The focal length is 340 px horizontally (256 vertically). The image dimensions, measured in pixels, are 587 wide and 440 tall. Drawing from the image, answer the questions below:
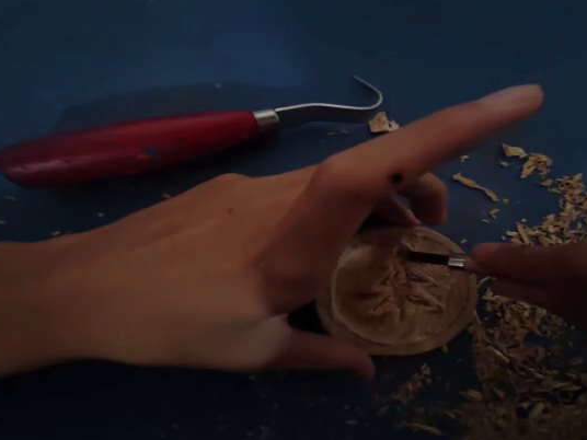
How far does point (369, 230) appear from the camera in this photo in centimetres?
15.2

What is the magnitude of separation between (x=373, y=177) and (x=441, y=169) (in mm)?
119

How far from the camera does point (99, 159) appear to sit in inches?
5.18

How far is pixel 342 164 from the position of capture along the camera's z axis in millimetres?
72

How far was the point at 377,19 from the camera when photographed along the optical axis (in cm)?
16.5

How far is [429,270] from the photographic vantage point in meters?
0.15

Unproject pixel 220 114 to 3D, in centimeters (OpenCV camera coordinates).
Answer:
(-2.8, -5.6, 13.6)

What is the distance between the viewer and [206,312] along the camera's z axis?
0.338ft

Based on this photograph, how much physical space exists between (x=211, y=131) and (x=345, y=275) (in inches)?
3.98

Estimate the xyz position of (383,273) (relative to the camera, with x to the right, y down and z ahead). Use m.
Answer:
(0.042, 0.032, 0.154)

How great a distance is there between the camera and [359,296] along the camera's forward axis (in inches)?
6.37

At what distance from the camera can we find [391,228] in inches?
5.93

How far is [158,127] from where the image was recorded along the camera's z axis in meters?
0.13

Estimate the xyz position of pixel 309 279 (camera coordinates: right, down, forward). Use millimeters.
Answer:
(5, 21, 92)
